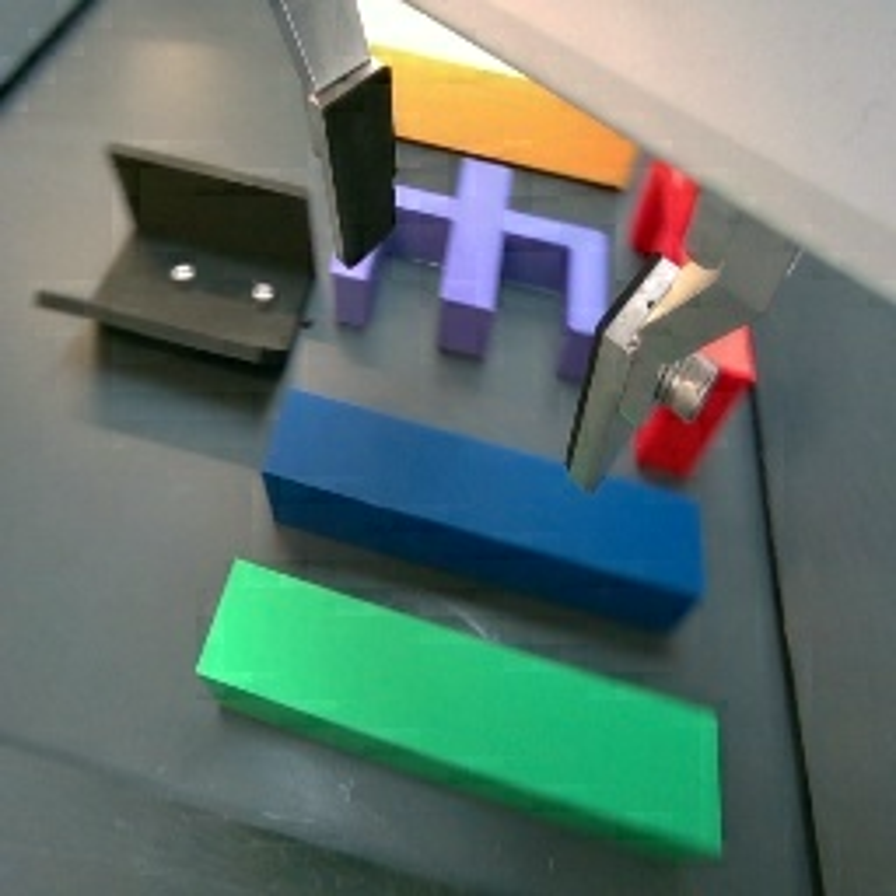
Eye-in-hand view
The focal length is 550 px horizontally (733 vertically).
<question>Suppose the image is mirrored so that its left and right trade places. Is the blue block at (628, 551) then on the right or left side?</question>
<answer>Left.</answer>
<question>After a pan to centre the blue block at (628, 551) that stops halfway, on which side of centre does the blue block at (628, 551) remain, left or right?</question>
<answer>Right.</answer>
